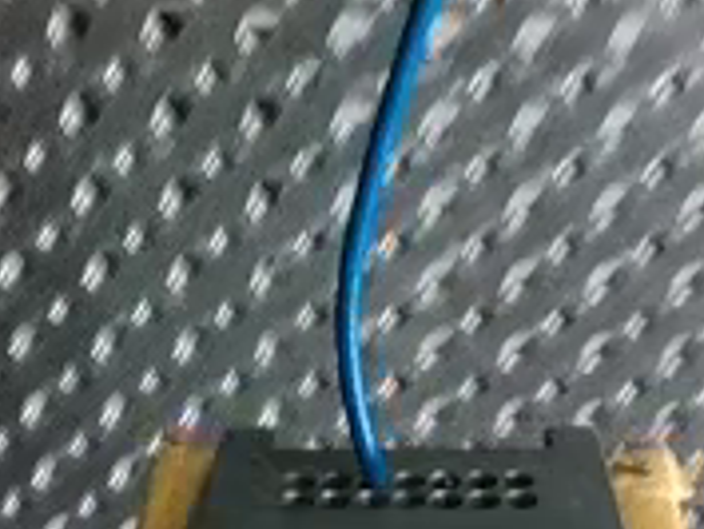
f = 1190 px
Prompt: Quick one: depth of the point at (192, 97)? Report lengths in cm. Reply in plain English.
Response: The depth of the point at (192, 97) is 26.6 cm.

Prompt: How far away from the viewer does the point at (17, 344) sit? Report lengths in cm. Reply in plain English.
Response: The point at (17, 344) is at a depth of 29.7 cm.

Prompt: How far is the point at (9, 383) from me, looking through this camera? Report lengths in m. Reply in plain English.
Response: The point at (9, 383) has a depth from the camera of 0.302 m.

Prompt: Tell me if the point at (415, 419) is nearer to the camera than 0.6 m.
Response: yes

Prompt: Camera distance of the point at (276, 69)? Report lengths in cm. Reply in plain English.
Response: From the viewpoint of this photo, the point at (276, 69) is 26.2 cm away.

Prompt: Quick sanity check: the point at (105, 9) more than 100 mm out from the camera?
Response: yes

